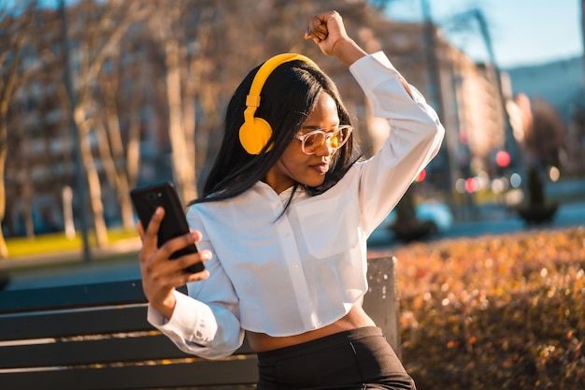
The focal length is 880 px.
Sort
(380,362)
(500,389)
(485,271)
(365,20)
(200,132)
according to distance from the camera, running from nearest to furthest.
(380,362) → (500,389) → (485,271) → (365,20) → (200,132)

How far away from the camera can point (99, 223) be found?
107 feet

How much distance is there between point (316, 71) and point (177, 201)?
884 millimetres

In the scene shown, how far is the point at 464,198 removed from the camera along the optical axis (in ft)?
132

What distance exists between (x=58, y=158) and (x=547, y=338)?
46776 mm

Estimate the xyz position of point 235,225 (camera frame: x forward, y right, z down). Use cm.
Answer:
(274, -18, 10)

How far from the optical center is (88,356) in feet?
12.8

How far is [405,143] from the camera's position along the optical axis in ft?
8.66

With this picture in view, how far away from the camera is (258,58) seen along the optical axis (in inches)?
1150

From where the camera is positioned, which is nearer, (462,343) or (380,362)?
(380,362)

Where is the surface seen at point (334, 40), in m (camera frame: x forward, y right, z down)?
(2.75, 0.13, -0.48)

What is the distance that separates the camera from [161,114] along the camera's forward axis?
194 ft

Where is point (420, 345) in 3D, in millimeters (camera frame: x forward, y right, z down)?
(4418, 638, 752)

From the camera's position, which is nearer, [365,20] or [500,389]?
[500,389]

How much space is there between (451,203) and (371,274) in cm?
3354

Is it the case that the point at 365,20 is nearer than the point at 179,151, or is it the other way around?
the point at 365,20

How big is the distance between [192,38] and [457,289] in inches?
1040

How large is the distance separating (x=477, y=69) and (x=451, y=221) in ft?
20.5

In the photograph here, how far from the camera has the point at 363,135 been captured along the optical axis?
33531mm

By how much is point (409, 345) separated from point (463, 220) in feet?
97.5

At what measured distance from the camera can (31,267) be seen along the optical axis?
1069 inches

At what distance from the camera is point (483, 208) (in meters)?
44.5

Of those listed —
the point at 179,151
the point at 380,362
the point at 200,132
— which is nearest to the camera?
the point at 380,362
